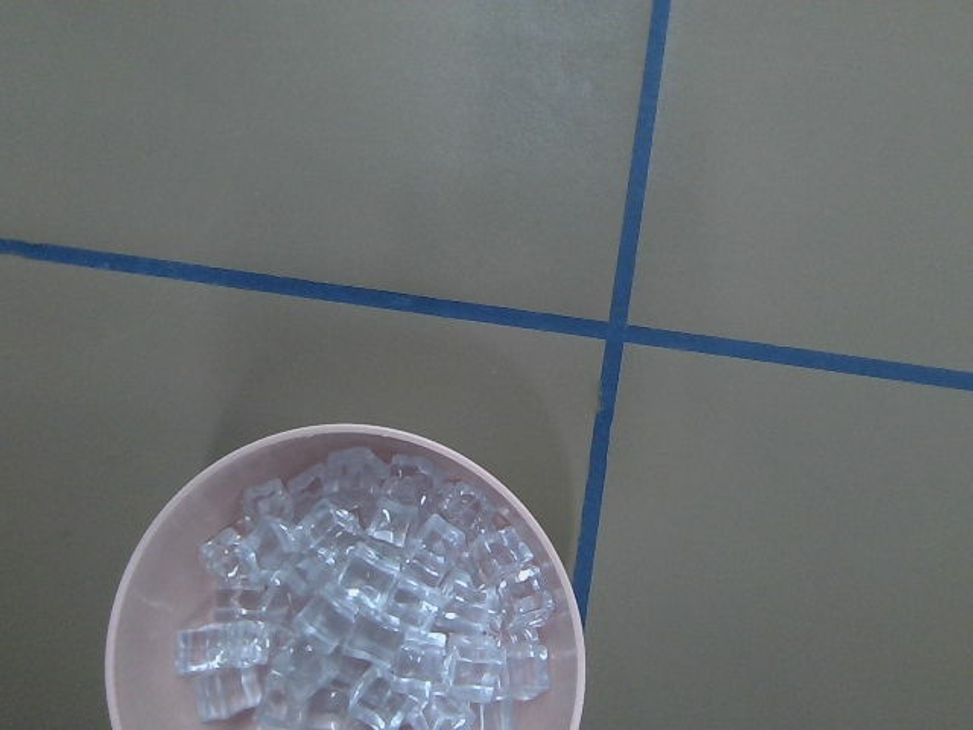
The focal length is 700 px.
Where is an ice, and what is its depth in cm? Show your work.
Position in the image: (228, 692)
Edge pixels: (196, 698), (260, 688)
Size in the image = √((260 - 196)² + (698 - 688)²) = 65 px
Real size ≈ 3.0 cm
Depth = focal length × real size / size in the image = 700 × 3.0 / 65 = 32.3 cm
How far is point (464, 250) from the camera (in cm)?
39.7
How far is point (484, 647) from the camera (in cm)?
33.3
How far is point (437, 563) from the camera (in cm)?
33.8
